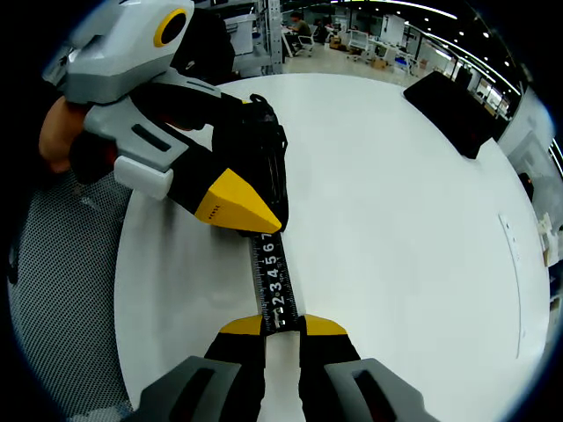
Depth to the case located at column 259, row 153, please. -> Roughly 113 millimeters.
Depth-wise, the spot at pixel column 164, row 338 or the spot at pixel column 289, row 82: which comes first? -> The spot at pixel column 164, row 338.
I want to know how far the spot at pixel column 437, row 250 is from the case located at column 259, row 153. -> Roughly 194 millimeters.
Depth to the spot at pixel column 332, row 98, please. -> Roughly 280 millimeters.
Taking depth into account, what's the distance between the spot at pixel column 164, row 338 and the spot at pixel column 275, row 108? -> Roughly 341 millimeters.
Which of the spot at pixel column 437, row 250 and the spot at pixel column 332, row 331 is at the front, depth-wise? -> The spot at pixel column 332, row 331.
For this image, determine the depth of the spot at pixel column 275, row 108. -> Roughly 266 millimeters.
